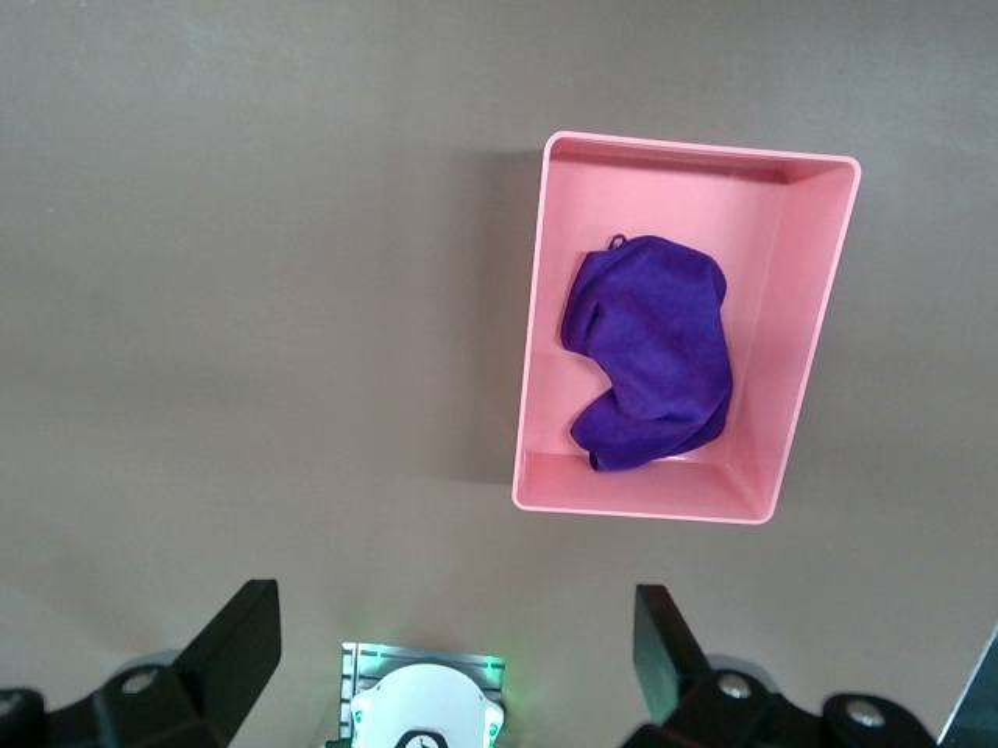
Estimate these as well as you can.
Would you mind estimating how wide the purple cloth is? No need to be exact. Roughly 0.14 metres
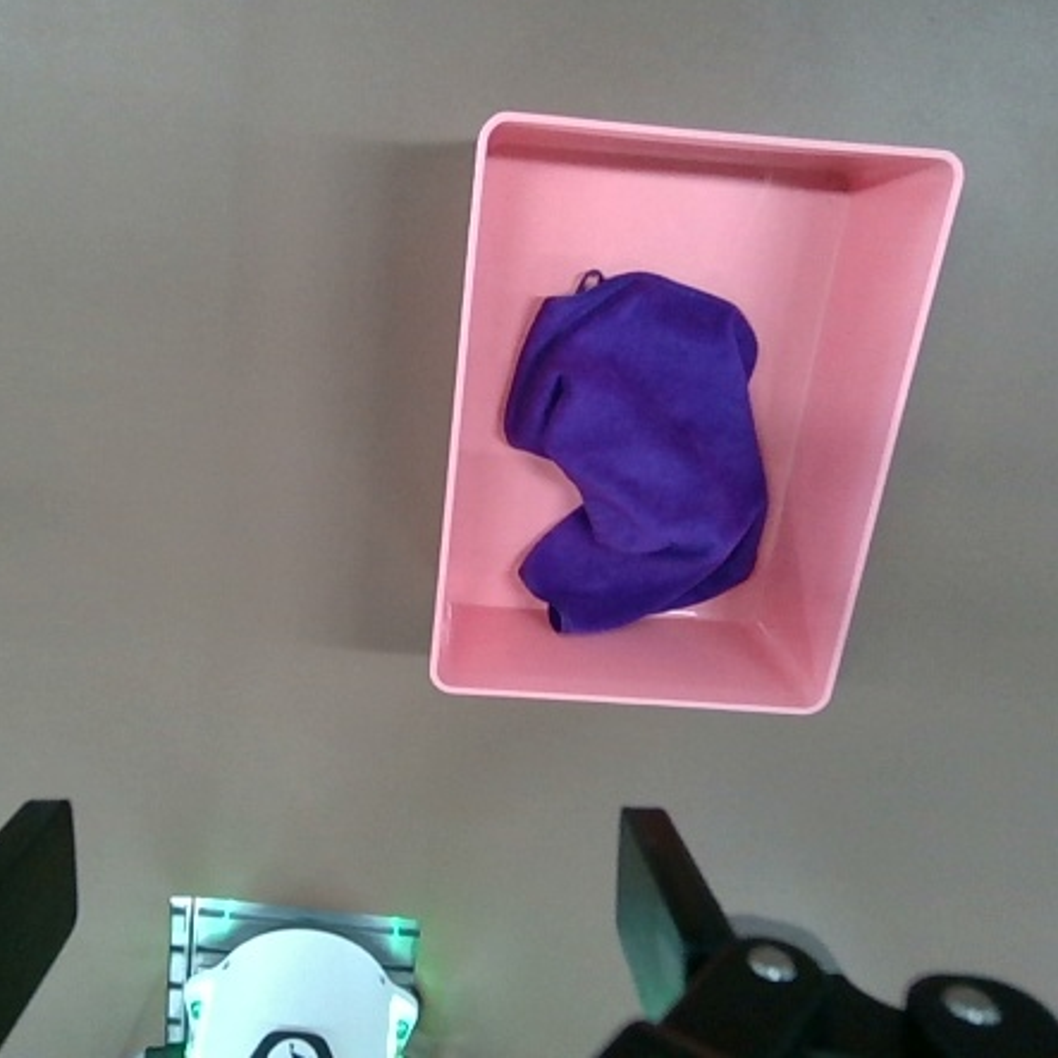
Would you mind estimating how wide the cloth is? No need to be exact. Roughly 0.14 metres
